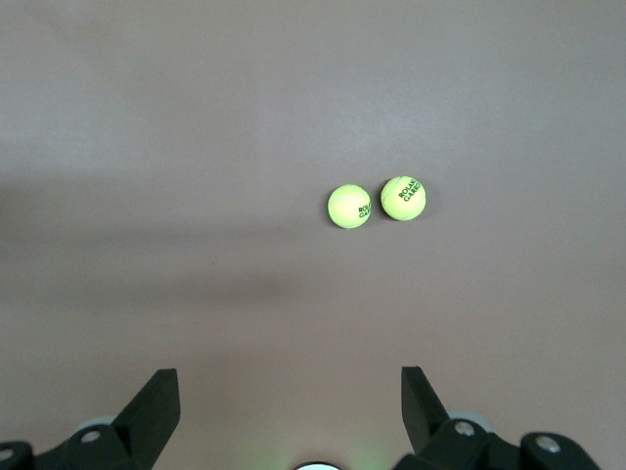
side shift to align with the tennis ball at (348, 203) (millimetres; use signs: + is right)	+65
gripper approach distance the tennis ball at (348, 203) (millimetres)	418
